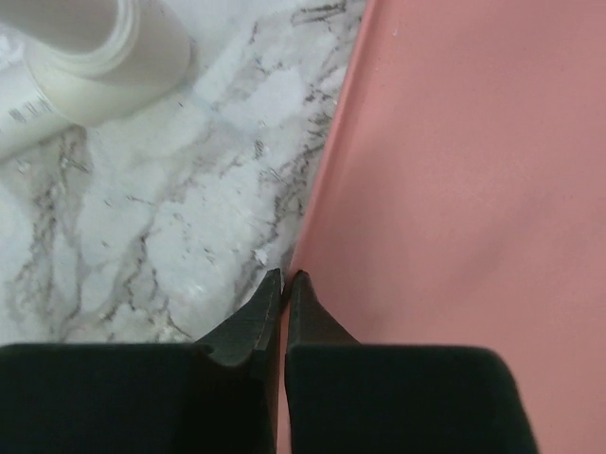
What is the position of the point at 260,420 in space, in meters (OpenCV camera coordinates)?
(-0.008, 0.032, 0.063)

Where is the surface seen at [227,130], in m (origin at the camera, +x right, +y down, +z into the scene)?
(-0.032, -0.041, 0.149)

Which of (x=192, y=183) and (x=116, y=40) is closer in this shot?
(x=116, y=40)

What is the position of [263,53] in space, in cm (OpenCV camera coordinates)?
(-1.6, -6.9, 14.3)

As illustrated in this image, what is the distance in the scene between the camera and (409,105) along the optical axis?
0.460 ft

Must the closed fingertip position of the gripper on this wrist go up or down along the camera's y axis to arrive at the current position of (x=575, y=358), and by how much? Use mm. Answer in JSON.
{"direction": "down", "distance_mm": 33}

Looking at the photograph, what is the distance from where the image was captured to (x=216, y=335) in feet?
0.272

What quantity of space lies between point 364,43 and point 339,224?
0.069 m

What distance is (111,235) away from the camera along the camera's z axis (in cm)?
16.1

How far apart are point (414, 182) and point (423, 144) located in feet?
0.048

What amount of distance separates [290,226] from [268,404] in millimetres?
94

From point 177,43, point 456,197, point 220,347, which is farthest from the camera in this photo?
point 456,197

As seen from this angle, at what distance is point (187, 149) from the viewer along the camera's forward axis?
0.498 ft

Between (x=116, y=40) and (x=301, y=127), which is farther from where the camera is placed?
(x=301, y=127)

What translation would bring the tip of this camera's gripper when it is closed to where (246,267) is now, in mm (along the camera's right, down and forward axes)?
(-19, -4, 11)

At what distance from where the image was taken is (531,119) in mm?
137

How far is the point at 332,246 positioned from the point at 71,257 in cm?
11.6

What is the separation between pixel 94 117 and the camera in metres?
0.134

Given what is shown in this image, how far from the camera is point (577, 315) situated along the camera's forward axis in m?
0.147

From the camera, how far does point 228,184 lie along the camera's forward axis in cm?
15.4

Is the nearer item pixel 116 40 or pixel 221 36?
pixel 116 40

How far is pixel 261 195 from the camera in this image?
153 mm

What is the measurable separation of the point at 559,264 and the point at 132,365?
0.160m

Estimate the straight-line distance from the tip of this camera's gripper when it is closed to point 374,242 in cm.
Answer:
3.7

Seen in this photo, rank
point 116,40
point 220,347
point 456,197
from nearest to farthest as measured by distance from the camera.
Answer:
1. point 220,347
2. point 116,40
3. point 456,197

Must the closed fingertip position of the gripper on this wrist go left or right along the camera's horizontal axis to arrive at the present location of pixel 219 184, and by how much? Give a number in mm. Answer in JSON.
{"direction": "left", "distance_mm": 29}

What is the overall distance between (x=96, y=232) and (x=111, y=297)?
0.030 metres
